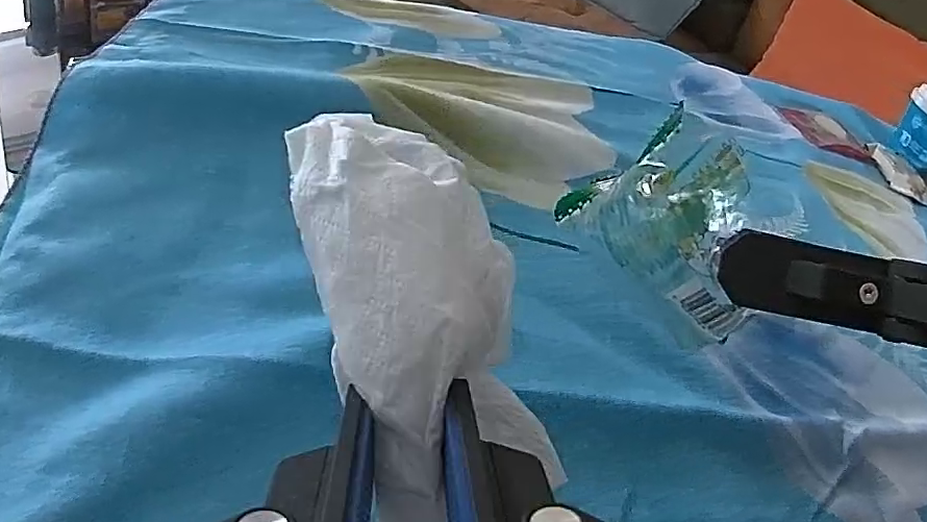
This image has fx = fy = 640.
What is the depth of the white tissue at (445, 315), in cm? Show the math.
True size: about 3.6 cm
Opposite edges: (334, 344), (511, 299)
Size in pixels = sqrt((511 - 334)^2 + (344 - 299)^2) = 183 px
Depth = focal length * true size / size in pixels = 640 * 3.6 / 183 = 12.6 cm
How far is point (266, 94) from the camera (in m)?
0.26
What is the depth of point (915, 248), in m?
0.31
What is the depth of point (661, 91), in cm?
37.4
